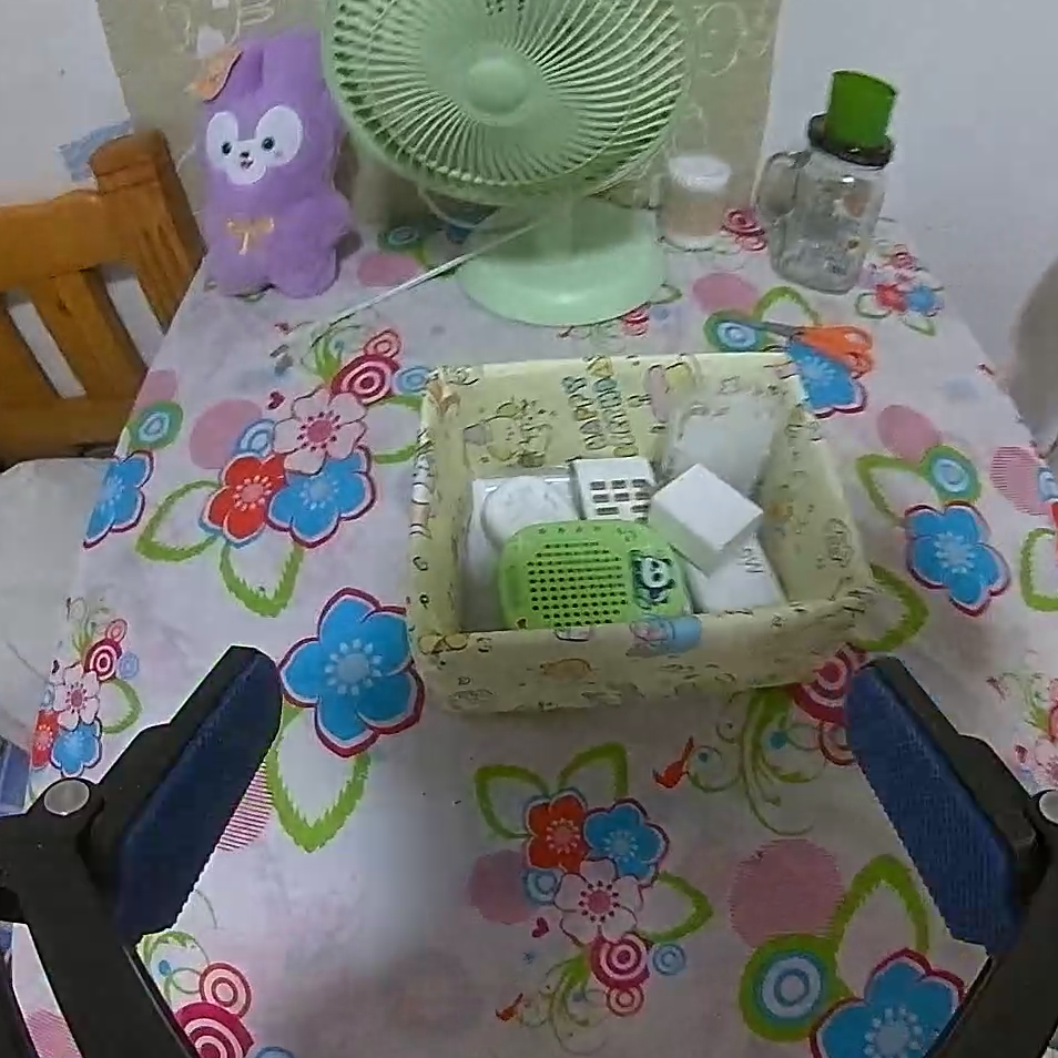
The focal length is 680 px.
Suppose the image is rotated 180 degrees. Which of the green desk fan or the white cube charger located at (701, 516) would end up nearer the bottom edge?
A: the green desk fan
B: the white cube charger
A
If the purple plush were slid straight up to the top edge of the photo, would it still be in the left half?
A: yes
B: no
A
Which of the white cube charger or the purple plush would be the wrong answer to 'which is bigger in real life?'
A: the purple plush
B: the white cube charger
B
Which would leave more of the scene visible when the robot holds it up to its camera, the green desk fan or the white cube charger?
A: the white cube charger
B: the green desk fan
A
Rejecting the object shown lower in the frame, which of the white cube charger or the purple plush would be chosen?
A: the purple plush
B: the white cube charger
A
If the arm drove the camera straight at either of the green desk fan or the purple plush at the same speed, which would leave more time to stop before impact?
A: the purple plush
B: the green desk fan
A
